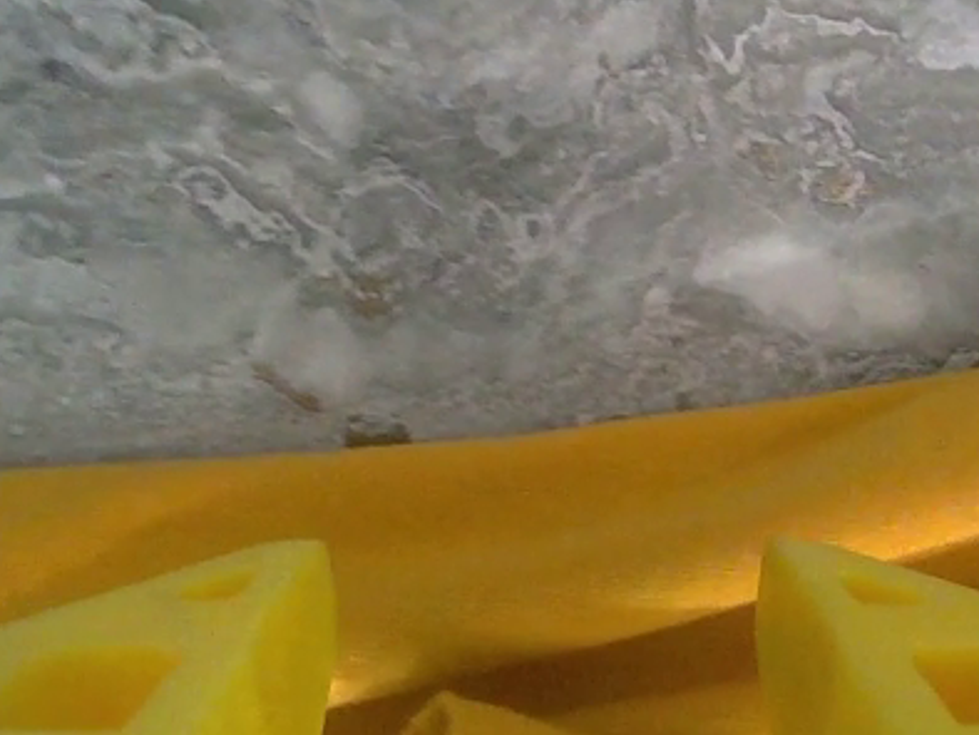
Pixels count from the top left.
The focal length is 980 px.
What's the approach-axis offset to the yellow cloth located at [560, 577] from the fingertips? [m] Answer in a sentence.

The fingertips would come level with the yellow cloth located at [560, 577] after a forward move of 0.015 metres.

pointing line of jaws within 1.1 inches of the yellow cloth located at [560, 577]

yes

